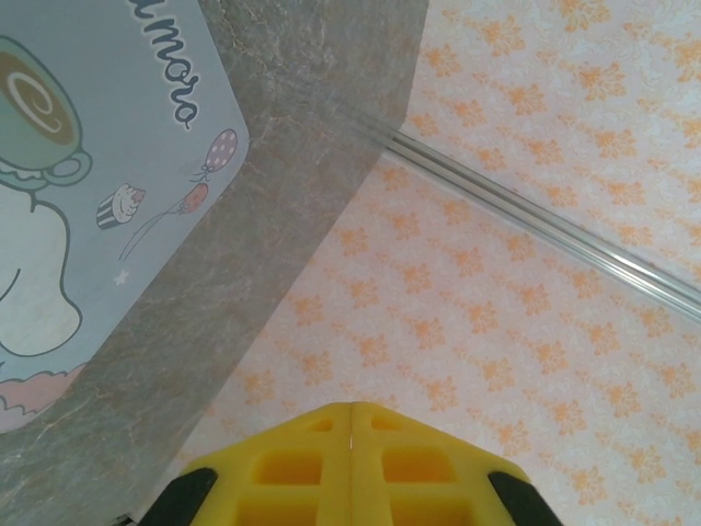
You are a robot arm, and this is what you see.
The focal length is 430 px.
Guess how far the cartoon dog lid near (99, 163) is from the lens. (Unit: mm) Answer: 108
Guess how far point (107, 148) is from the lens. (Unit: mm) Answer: 108
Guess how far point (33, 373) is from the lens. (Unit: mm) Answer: 129
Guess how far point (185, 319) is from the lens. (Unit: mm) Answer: 387
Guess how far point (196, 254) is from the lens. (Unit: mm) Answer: 339
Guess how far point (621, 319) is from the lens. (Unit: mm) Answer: 701
